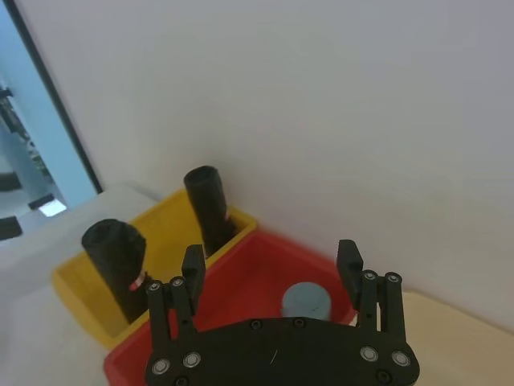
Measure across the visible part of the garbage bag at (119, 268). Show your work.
Real size ≈ 5.2 cm
Endpoints: (102, 279), (145, 254)
Size in the image = √((145 − 102)² + (279 − 254)²) = 50 px
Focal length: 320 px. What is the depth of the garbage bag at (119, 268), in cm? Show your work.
Depth = focal length × real size / size in the image = 320 × 5.2 / 50 = 33.3 cm
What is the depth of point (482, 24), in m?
0.194
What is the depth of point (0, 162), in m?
1.763
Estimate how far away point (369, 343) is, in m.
0.106
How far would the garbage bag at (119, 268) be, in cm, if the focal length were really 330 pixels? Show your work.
Depth = focal length × real size / size in the image = 330 × 5.2 / 50 = 34.3 cm
